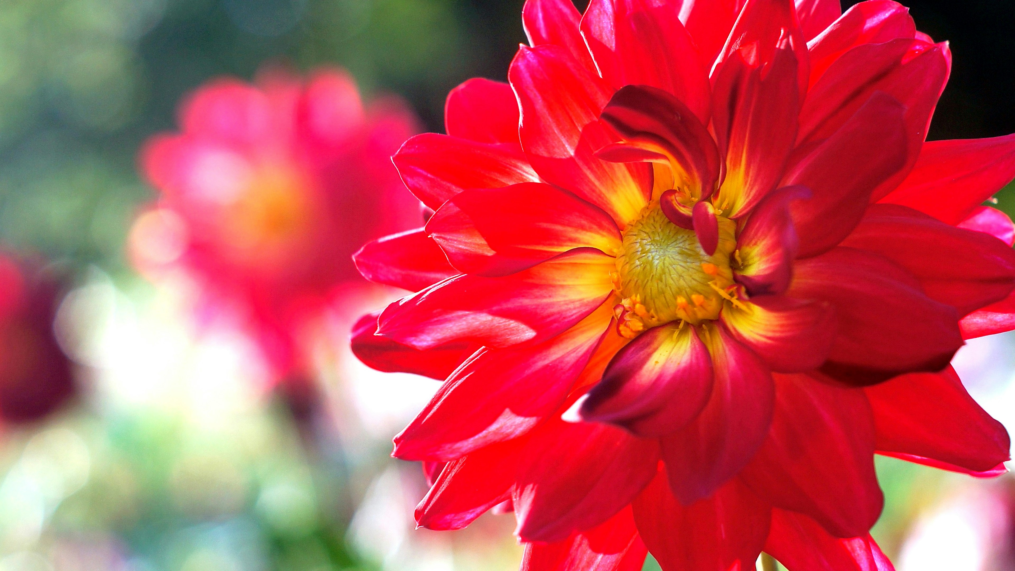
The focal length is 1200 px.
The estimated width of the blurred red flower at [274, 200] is 9.3cm.
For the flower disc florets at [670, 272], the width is 2.0cm.
